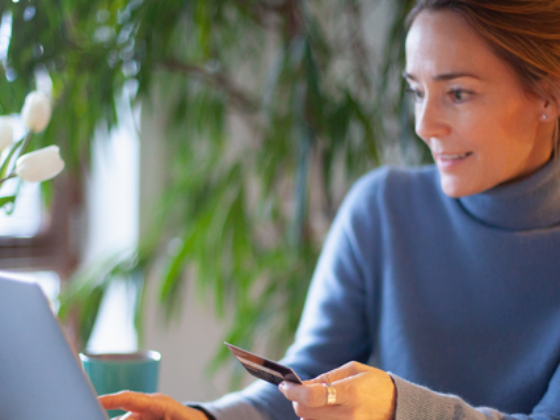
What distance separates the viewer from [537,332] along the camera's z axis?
1.01 meters

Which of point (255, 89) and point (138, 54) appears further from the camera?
point (255, 89)

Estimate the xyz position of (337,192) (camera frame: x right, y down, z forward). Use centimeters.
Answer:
(15, -5, 179)

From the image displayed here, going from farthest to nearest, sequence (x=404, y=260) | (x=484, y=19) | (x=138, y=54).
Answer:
(x=138, y=54) > (x=404, y=260) > (x=484, y=19)

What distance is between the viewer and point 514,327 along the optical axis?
1.03 m

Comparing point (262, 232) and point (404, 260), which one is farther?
point (262, 232)

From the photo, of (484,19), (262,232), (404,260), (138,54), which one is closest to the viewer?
(484,19)

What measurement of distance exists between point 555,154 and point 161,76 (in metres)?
0.93

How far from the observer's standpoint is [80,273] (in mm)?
1721

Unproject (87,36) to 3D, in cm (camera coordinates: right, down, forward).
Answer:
(-39, -35, 141)

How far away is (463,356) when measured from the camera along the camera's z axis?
40.8 inches

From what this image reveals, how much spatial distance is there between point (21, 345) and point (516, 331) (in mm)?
731

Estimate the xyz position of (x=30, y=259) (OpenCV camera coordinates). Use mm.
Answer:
(-790, 156, 2201)

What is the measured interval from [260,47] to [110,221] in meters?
0.87

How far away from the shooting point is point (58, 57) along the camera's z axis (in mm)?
1326

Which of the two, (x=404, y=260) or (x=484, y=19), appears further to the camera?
(x=404, y=260)

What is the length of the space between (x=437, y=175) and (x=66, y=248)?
4.93ft

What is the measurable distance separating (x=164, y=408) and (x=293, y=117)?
0.74 m

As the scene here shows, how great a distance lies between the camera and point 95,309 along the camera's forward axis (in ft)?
5.40

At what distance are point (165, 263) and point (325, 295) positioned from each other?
0.80 metres

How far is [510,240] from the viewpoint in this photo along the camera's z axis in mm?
1060

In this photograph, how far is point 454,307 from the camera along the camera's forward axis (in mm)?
1058

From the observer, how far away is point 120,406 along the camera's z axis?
0.72 m
